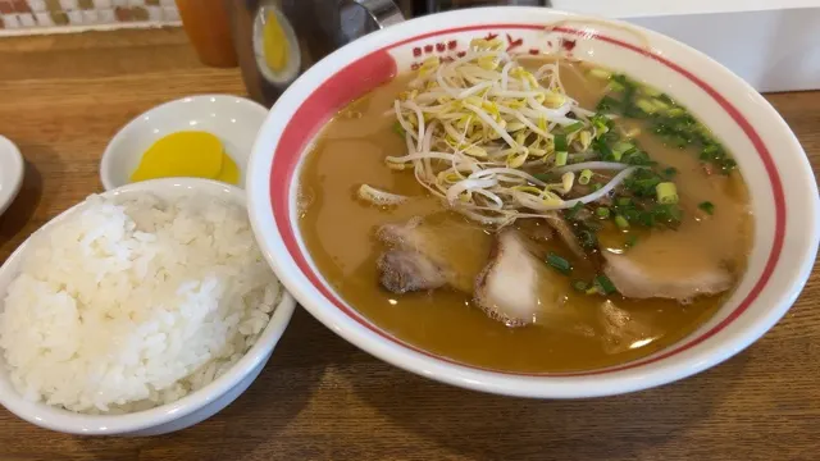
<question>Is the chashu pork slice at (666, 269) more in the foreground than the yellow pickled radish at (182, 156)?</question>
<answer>Yes.</answer>
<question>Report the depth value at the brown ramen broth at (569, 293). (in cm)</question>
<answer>36 cm.</answer>
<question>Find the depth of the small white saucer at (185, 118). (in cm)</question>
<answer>51 cm.</answer>
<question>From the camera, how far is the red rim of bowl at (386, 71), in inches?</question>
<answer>17 in.</answer>
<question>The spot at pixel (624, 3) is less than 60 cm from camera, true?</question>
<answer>Yes.</answer>
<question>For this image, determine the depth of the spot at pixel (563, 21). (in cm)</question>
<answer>43 cm.</answer>
